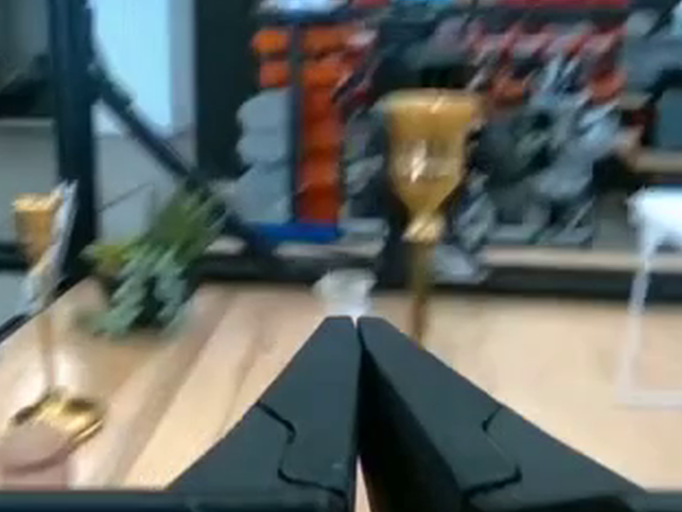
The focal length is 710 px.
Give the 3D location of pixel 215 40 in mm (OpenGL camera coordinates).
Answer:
(-883, 1500, -4794)

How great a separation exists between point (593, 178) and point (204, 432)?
6.815ft

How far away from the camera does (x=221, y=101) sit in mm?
4904

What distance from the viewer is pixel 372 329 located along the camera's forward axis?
0.101 meters

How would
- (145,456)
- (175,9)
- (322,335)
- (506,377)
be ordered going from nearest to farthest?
(322,335) → (145,456) → (506,377) → (175,9)

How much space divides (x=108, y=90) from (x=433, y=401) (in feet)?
2.370

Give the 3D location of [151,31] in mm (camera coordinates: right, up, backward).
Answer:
(-1335, 1573, -4791)

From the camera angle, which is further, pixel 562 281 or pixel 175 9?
pixel 175 9

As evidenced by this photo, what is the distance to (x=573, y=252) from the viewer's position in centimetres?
89.0

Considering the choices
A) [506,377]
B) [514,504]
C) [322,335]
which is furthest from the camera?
[506,377]

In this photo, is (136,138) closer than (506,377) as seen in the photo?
No

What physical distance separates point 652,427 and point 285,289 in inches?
15.27

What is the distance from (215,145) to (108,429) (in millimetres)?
4634

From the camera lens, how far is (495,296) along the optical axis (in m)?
0.766

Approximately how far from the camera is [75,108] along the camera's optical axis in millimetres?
731

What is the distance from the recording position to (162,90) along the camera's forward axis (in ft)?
16.110

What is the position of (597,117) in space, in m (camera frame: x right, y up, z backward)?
(0.799, 0.439, -2.271)

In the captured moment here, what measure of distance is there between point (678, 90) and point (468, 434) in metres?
2.372

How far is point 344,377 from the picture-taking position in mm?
83

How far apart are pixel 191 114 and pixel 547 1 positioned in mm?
3242

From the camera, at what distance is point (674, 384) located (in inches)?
23.13

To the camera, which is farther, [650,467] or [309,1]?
[309,1]

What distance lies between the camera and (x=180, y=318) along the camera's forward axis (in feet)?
2.141
